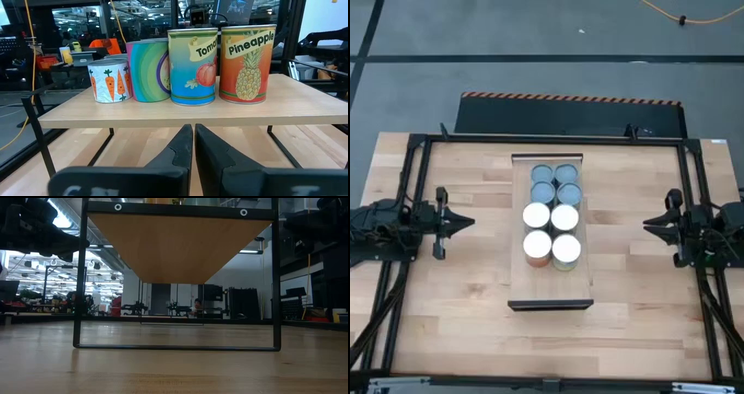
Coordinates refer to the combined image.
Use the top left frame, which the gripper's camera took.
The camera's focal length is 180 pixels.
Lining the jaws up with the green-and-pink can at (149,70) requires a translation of 47 mm to the left and 9 mm up.
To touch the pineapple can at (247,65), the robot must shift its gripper 79 mm to the right, 22 mm up and 123 mm forward.
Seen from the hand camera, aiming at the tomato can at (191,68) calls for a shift up.
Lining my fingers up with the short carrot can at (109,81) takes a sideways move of 108 mm to the left.
